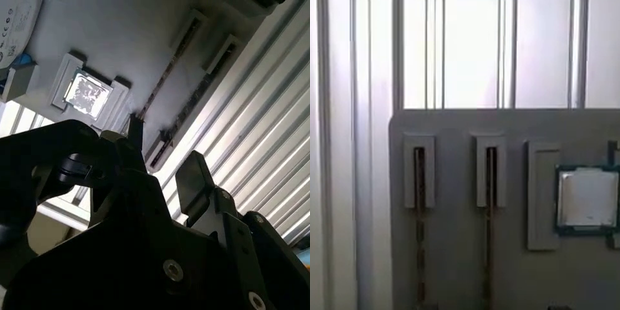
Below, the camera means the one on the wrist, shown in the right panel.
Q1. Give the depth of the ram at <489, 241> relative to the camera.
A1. 26.3 centimetres

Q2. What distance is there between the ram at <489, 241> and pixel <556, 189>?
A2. 4.5 centimetres

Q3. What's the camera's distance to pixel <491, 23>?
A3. 27.0 centimetres

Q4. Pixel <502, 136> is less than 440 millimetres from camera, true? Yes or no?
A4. Yes

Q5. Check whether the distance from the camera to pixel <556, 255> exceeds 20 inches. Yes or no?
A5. No

